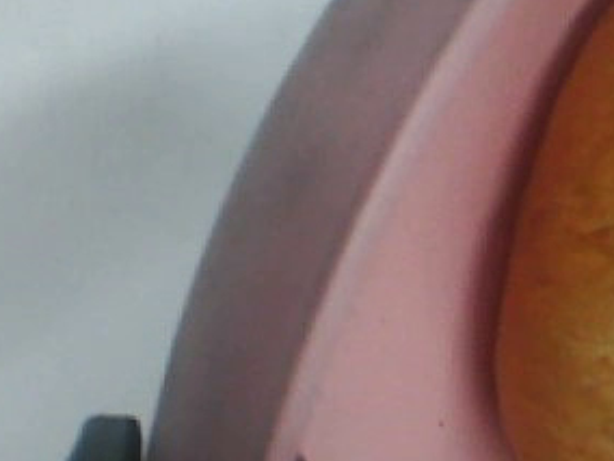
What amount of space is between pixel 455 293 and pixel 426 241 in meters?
0.011

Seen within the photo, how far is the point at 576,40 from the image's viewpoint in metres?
0.150

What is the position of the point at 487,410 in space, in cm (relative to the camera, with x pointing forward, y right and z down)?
(15.9, 2.5, 2.5)

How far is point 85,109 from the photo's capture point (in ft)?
1.053

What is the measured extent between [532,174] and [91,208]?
20.1 cm

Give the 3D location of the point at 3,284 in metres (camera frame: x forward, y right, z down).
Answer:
(0.307, -0.088, 0.016)

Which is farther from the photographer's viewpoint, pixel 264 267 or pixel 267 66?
pixel 267 66

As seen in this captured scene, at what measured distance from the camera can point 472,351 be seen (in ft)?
0.505

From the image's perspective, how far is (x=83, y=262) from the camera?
32.8 centimetres

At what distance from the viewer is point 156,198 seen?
34.6cm

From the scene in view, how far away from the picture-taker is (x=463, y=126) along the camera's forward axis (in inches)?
5.51

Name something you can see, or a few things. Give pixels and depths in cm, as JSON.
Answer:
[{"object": "burger", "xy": [610, 321], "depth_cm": 13.8}]

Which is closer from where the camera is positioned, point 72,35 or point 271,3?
point 72,35

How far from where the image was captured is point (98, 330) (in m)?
0.335

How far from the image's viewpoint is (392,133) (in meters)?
0.084

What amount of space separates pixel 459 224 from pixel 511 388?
0.024 metres

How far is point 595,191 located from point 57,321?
0.215m

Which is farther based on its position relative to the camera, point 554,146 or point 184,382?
point 554,146
